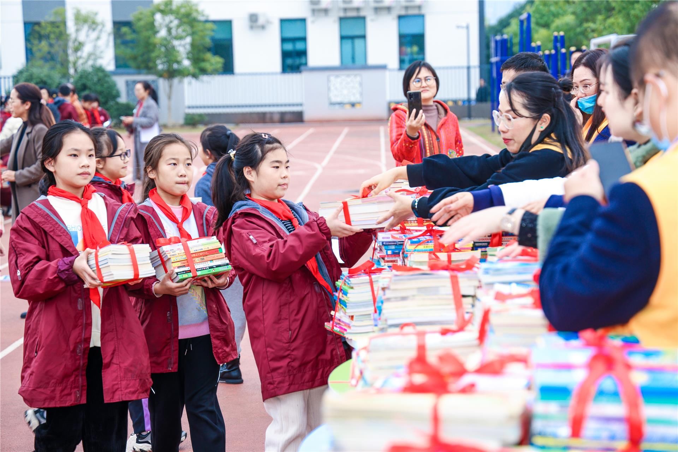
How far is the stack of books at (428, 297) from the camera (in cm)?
227.1
